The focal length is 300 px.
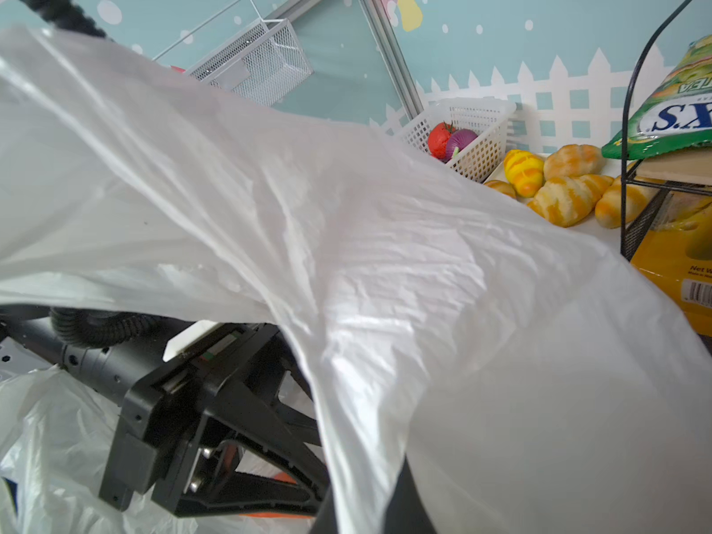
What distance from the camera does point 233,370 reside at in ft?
0.496

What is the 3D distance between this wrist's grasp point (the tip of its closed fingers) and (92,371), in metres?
0.149

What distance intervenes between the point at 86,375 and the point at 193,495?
7.7 centimetres

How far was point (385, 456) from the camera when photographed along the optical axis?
0.071 metres

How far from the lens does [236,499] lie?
15.4 centimetres

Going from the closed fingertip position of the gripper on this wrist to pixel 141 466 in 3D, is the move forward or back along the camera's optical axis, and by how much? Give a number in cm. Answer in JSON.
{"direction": "forward", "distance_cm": 4.2}

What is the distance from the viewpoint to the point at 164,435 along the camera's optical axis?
0.460 feet

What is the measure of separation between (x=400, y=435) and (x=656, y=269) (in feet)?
1.067

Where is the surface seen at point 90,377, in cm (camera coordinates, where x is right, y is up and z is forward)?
(-13.2, -5.1, 16.0)

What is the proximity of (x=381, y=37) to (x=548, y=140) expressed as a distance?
43.9 centimetres

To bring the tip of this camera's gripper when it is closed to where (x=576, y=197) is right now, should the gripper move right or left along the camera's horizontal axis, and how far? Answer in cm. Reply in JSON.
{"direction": "right", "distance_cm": 30.6}

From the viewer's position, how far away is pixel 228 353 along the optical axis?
6.19 inches

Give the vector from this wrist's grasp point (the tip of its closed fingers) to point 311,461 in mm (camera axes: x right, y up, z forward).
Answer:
(-26, -41, 53)

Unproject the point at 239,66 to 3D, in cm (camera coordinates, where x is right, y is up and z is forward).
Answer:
(-18.3, 29.8, 47.7)

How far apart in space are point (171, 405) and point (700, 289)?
387 mm

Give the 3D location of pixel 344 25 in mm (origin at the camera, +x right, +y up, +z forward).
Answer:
(-24, 509, 656)

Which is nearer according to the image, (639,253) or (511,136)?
(639,253)

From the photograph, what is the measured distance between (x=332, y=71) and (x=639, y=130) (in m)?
0.626

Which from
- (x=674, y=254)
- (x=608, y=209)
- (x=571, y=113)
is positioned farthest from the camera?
(x=571, y=113)

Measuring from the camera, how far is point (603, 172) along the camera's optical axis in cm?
43.3

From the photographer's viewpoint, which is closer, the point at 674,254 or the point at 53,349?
the point at 53,349

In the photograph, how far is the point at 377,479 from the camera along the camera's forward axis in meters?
0.066

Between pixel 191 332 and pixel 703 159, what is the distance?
36.1 centimetres

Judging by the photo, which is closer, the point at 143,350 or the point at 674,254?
the point at 143,350

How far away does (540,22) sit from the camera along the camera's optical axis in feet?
1.399

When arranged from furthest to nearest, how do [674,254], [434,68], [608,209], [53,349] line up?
[434,68] → [608,209] → [674,254] → [53,349]

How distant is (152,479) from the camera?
0.142 metres
